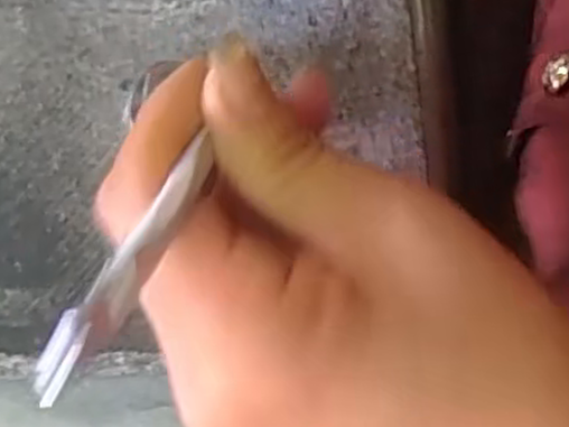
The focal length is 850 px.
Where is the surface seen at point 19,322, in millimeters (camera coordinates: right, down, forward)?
(-80, 33, 252)

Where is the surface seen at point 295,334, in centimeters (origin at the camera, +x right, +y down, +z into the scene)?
(0.2, 2.2, 16.2)

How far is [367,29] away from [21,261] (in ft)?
0.450

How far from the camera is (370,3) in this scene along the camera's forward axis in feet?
0.954

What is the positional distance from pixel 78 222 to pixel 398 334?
0.426 feet

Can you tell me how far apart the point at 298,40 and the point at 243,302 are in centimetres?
14.4

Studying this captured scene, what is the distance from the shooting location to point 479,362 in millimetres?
168

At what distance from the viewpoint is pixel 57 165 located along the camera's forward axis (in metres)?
0.264

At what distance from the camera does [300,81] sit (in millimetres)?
216

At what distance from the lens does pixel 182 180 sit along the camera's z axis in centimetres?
16.5

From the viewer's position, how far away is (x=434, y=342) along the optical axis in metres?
0.167

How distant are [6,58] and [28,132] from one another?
26 millimetres

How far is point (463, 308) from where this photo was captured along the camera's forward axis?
0.563ft

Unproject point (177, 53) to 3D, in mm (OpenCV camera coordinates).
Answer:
(-36, -53, 277)

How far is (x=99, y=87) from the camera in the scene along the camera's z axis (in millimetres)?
270

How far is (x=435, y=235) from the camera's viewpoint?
0.585 feet
